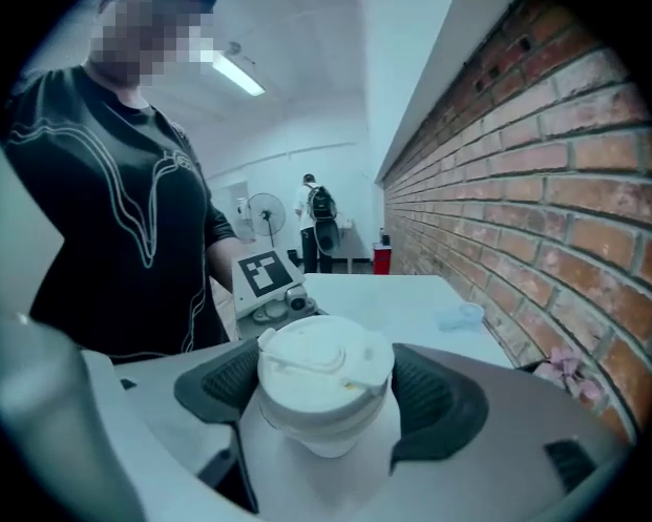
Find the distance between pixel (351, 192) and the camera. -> About 2.54 metres.
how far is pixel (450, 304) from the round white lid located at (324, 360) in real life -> About 0.50 metres.
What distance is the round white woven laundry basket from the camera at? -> This image doesn't seem to have a round white woven laundry basket in it.
